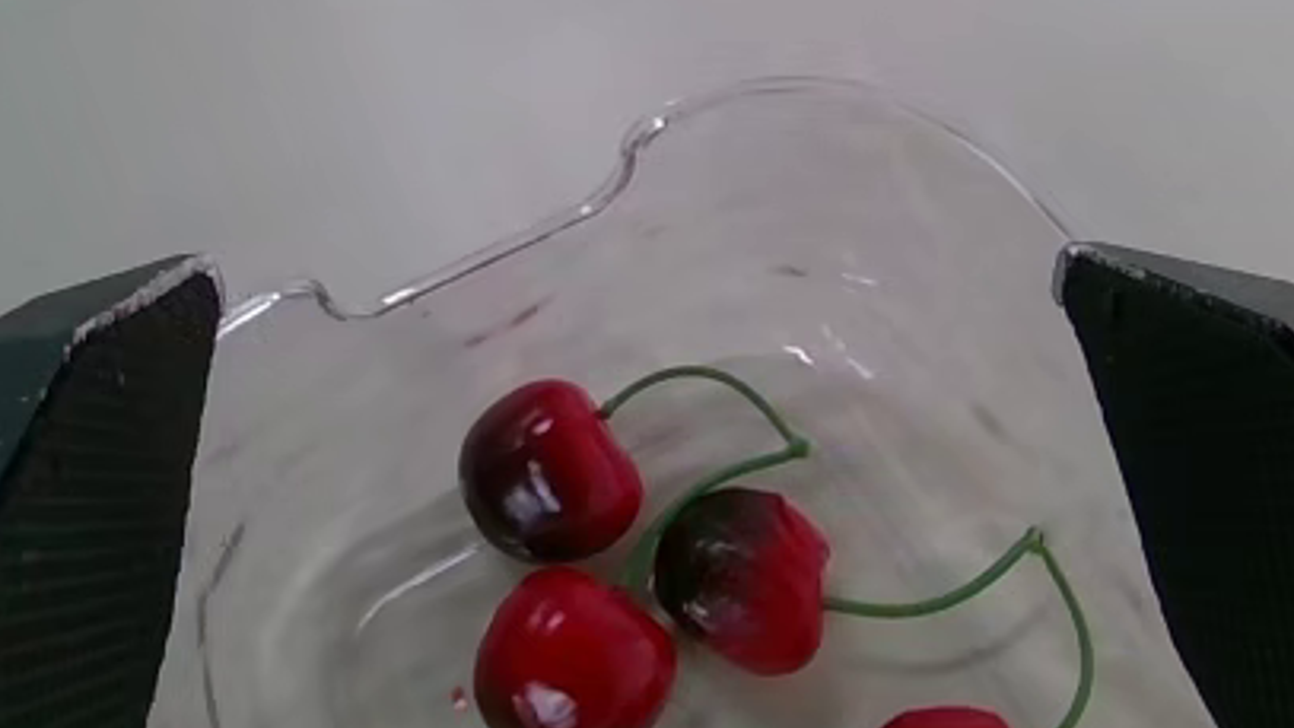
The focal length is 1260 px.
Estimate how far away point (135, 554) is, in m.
0.08
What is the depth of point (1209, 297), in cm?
8.2
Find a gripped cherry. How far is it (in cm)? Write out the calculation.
Position in the image: (548, 484)
Opposite edges: (496, 401), (592, 555)
Size in the image = sqrt((592 - 496)^2 + (555 - 401)^2) = 181 px
Physical size: about 3.2 cm
Distance = focal length * physical size / size in the image = 1260 * 3.2 / 181 = 22.3 cm
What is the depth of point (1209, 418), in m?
0.08
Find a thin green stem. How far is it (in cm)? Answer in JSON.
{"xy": [987, 580], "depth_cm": 22.5}
